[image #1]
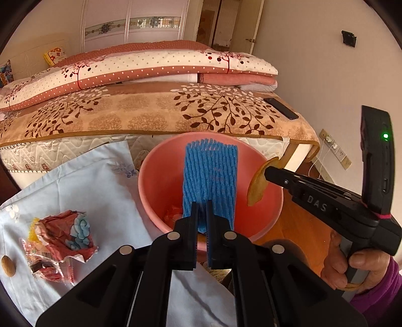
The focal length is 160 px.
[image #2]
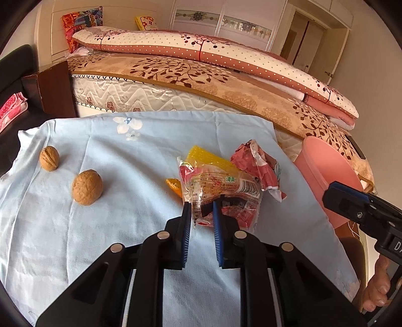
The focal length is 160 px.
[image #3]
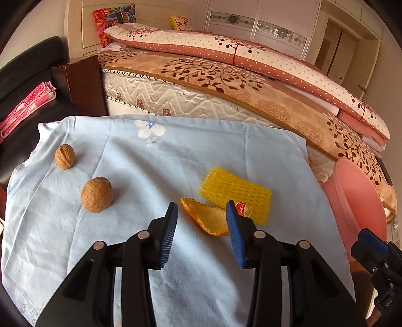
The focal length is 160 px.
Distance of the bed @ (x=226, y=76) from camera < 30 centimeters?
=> no
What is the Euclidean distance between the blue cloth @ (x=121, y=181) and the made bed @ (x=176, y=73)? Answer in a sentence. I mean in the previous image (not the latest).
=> Taking depth into account, the blue cloth @ (x=121, y=181) and the made bed @ (x=176, y=73) are 42.5 centimeters apart.
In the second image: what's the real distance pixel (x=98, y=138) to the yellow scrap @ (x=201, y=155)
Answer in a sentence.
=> The straight-line distance between pixel (x=98, y=138) and the yellow scrap @ (x=201, y=155) is 15.9 centimeters.
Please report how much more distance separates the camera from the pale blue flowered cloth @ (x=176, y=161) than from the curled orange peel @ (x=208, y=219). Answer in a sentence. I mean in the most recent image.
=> How much farther the pale blue flowered cloth @ (x=176, y=161) is than the curled orange peel @ (x=208, y=219) from the camera: 5.2 centimeters.
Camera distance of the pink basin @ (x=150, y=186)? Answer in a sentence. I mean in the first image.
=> Measured from the camera, the pink basin @ (x=150, y=186) is 23.5 centimeters away.
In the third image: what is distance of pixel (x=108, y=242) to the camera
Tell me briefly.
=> The distance from the camera to pixel (x=108, y=242) is 11.8 centimeters.
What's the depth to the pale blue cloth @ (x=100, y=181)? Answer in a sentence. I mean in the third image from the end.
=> The range from the camera to the pale blue cloth @ (x=100, y=181) is 22.2 centimeters.
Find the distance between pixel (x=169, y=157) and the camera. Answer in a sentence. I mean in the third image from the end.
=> From where the picture was taken, pixel (x=169, y=157) is about 28.5 centimeters away.
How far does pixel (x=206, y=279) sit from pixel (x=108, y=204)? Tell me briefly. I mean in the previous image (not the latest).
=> The 3D distance between pixel (x=108, y=204) and pixel (x=206, y=279) comes to 12.6 centimeters.
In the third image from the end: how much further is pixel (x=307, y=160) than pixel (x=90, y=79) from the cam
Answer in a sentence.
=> Relative to the camera, pixel (x=307, y=160) is deeper than pixel (x=90, y=79) by 14.9 centimeters.
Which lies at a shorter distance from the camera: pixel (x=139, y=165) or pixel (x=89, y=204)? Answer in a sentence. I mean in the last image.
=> Between pixel (x=139, y=165) and pixel (x=89, y=204), the one closer to the camera is pixel (x=89, y=204).
